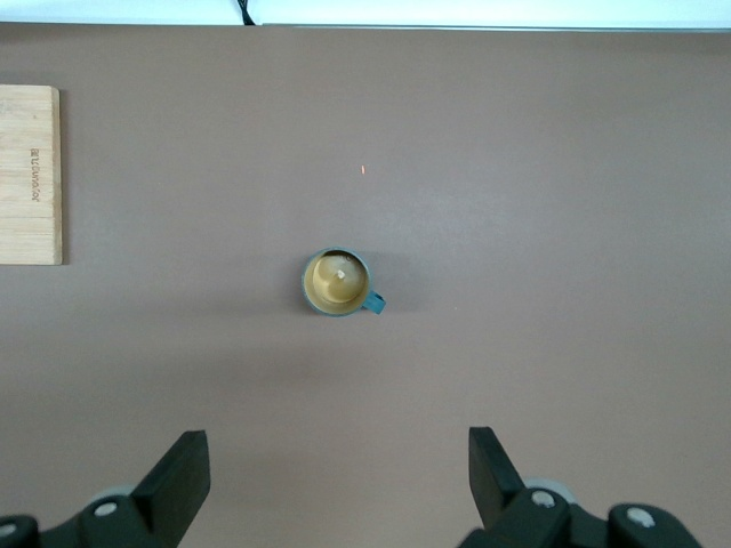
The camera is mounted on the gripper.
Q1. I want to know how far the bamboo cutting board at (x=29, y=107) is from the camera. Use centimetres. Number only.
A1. 58.2

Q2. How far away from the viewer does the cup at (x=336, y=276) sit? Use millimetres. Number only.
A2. 586

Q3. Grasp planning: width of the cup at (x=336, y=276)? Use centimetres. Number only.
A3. 8.8

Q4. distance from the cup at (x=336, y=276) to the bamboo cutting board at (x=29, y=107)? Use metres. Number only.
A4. 0.467

